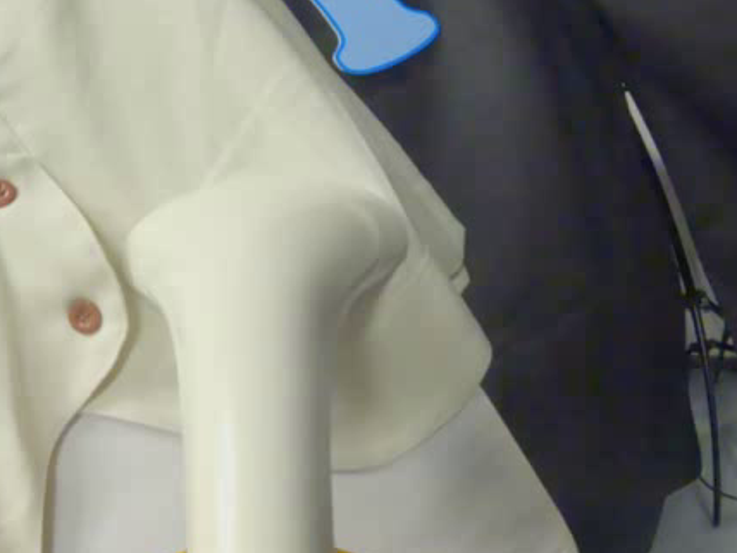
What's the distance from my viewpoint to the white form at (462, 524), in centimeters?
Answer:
Around 23.5 centimeters
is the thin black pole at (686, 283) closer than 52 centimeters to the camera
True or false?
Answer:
False
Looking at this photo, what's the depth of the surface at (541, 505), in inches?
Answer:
Around 9.7 inches
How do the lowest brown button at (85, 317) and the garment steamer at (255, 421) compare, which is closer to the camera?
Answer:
The garment steamer
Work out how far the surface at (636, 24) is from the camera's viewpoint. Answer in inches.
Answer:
Around 25.1 inches
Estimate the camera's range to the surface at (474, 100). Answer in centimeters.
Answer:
Around 64.2 centimeters
